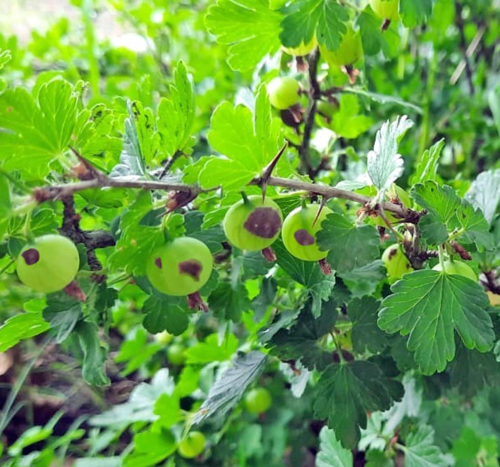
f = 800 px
**Let me know the depth of the thorny branch @ [310, 114]. Tell me briefly.**
Roughly 28.1 centimeters.

**For this image, determine the depth of the brown spot on berry @ [263, 222]. Tell me briefly.**
Somewhere near 18.3 centimeters.

**How far off is the green leaf @ [437, 316] from the spot at pixel [85, 117]? Tell me briefly.**
Approximately 10.2 centimeters.

**Camera-to-green leaf @ [437, 316] range? Answer in a sentence.**
That's 20.7 centimeters.

**What's the distance from my viewpoint to the twig @ [195, 188]? Tell me briefly.**
Roughly 18.8 centimeters.

